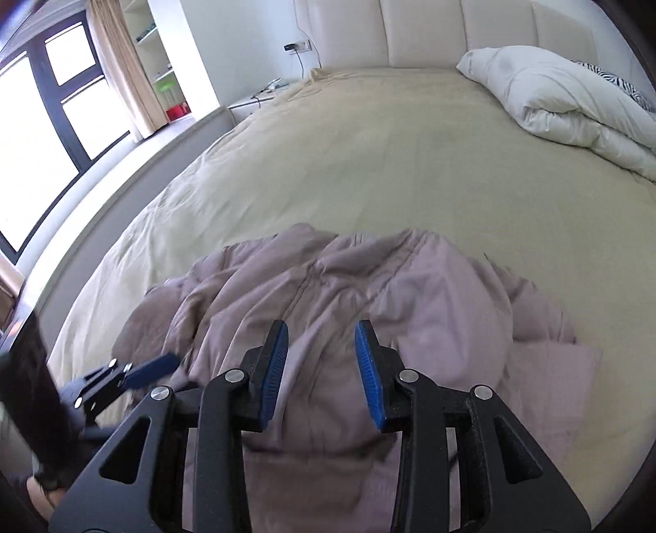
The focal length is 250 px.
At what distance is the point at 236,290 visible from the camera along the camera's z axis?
7.96 inches

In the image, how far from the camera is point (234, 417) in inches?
2.21

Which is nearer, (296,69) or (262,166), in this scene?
(262,166)

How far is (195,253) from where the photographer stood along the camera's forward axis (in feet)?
1.191

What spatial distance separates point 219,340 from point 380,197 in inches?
11.58

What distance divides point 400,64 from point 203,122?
122.5 cm

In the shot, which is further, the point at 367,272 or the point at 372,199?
the point at 372,199

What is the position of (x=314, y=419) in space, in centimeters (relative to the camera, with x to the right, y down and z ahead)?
(-0.3, 8.5, 12.4)

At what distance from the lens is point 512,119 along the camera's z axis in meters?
0.504

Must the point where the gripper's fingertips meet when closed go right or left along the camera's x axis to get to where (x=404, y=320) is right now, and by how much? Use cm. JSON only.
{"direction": "right", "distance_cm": 5.4}

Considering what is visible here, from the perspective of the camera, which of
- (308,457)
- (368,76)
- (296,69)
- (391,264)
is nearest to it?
(308,457)

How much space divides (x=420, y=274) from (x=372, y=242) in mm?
56

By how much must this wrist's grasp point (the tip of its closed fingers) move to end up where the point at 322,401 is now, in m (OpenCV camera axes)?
(0.001, 0.039, 0.000)

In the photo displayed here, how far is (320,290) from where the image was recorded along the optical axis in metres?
0.190

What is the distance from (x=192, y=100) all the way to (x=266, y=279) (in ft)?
6.534

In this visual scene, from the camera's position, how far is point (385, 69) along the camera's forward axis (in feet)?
3.394

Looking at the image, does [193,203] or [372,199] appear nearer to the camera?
[372,199]

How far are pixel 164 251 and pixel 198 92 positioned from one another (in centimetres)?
169.3

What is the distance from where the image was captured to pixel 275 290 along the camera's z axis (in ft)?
0.629

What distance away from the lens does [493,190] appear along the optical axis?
32.4 cm

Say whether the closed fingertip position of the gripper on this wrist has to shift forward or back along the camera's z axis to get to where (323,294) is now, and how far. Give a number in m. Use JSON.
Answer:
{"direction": "forward", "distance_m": 0.056}

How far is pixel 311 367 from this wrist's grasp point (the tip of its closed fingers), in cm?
2.7

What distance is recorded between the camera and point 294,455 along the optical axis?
0.113m

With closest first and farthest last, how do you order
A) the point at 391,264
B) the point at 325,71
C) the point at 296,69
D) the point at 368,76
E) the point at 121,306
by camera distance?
the point at 391,264, the point at 121,306, the point at 368,76, the point at 325,71, the point at 296,69

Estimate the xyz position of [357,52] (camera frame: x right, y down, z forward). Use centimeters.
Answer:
(21.2, -119.6, 104.5)

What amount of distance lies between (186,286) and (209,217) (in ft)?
0.705

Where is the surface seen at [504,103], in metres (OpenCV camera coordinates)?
(0.576, -0.504, 0.510)
